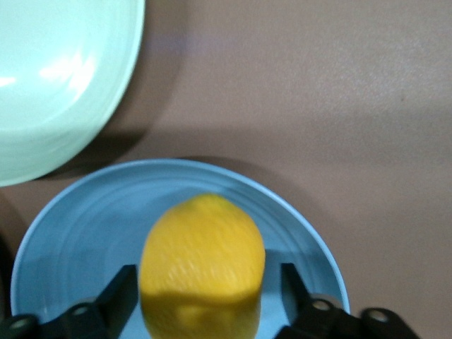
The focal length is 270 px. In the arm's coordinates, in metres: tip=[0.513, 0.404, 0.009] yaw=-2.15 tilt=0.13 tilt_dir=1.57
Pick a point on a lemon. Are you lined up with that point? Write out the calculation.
Lemon: pixel (203, 259)
Spot straight below the gripper: (209, 270)
Offset right in the image ≈ 0.004 m
Offset up in the image ≈ 0.028 m
Image right, in the arm's axes = (cos(yaw), sin(yaw)) = (cos(-2.15), sin(-2.15)) = (-0.547, -0.837)
Image up, in the arm's axes = (-sin(yaw), cos(yaw)) = (0.837, -0.547)
Move = offset right × image right + offset up × image up = 0.004 × (-0.547, -0.837) + 0.028 × (0.837, -0.547) = (0.021, -0.019) m
New position = tip + move = (0.513, 0.404) + (0.021, -0.019) = (0.534, 0.385) m
Distance to move = √(0.021² + (-0.019)²) = 0.028 m
Lined up (within 0.02 m)? 0.028 ≥ 0.02, so no
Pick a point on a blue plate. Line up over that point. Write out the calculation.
Blue plate: pixel (90, 232)
Spot straight below the gripper: (209, 270)
Offset right in the image ≈ -0.074 m
Offset up in the image ≈ 0.021 m
Image right, in the arm's axes = (cos(yaw), sin(yaw)) = (cos(-2.15), sin(-2.15)) = (-0.547, -0.837)
Image up, in the arm's axes = (-sin(yaw), cos(yaw)) = (0.837, -0.547)
Move = offset right × image right + offset up × image up = -0.074 × (-0.547, -0.837) + 0.021 × (0.837, -0.547) = (0.058, 0.050) m
New position = tip + move = (0.513, 0.404) + (0.058, 0.050) = (0.571, 0.454) m
Distance to move = √(0.058² + 0.050²) = 0.077 m
Already lined up (within 0.02 m)? 0.077 ≥ 0.02, so no
